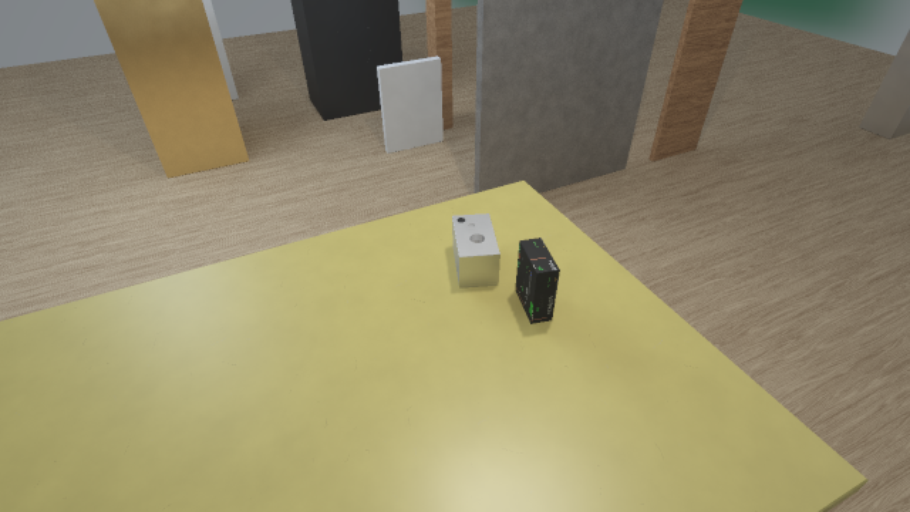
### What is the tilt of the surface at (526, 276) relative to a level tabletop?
roughly 90 deg

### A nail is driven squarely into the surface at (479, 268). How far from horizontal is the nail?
roughly 0 deg

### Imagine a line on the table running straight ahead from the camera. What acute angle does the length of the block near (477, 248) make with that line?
roughly 5 deg

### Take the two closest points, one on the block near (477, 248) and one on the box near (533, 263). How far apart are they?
roughly 29 mm

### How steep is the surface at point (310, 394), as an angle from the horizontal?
roughly 0 deg

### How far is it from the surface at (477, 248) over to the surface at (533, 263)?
roughly 121 mm

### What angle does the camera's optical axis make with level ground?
roughly 39 deg

